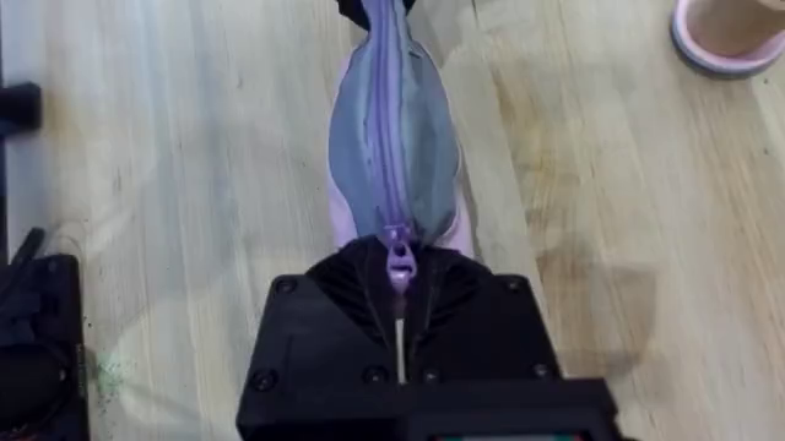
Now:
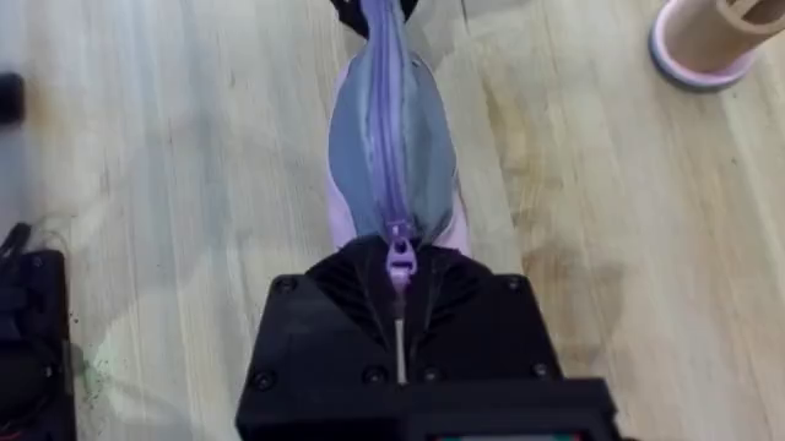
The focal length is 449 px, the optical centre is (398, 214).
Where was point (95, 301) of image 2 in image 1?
[107, 305]
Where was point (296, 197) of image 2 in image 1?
[303, 198]
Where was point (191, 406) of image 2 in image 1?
[201, 410]
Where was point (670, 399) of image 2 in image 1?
[699, 408]
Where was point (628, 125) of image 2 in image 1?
[649, 116]
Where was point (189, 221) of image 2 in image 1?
[198, 223]
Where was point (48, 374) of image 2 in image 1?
[61, 377]
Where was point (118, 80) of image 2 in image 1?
[129, 85]
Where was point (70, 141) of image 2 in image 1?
[84, 147]
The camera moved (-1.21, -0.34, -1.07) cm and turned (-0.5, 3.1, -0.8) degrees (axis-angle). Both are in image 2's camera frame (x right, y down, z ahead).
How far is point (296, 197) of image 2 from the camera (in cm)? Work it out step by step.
Match in image 1: (303, 198)
Lens distortion: small
Corrected for the turn = (303, 198) rotated by (0.5, -3.1, 0.8) degrees = (278, 192)
Disparity in x = 278 - 296 = -18 px
Pixels from centre = 278 - 398 = -120 px
Depth = (focal length * move right - pixels from centre * move ahead) / disparity = (449 * (-1.21) - (-120) * (-1.07)) / (-18) = (-543.29 - 128.4) / (-18) = -671.69 / (-18) = 37.3 cm
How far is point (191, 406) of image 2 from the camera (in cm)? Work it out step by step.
Match in image 1: (201, 410)
Lens distortion: small
Corrected for the turn = (201, 410) rotated by (0.5, -3.1, 0.8) degrees = (169, 407)
Disparity in x = 169 - 191 = -22 px
Pixels from centre = 169 - 398 = -229 px
Depth = (focal length * move right - pixels from centre * move ahead) / disparity = (449 * (-1.21) - (-229) * (-1.07)) / (-22) = (-543.29 - 245.03) / (-22) = -788.32 / (-22) = 35.8 cm
